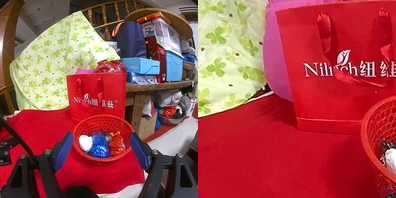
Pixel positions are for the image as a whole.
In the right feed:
Measured from the camera, the closer of the point at (269,98) and the point at (264,138) is the point at (264,138).
Measured from the camera, the closer of the point at (241,74) and the point at (225,196) is the point at (225,196).
Measured from the camera, the closer of the point at (376,90) and the point at (209,65) is the point at (376,90).
In the real scene, the point at (264,138) and the point at (225,196) are separated by 21.3 centimeters, point to point.
The z-distance from the camera to the point at (363,36) is 43.5 centimeters.
The real-world distance between the point at (209,65) and the point at (241,74) is approximately 16.8 centimeters.
Taking depth into account, the point at (376,90) and the point at (269,98) are 48.3 centimeters apart.
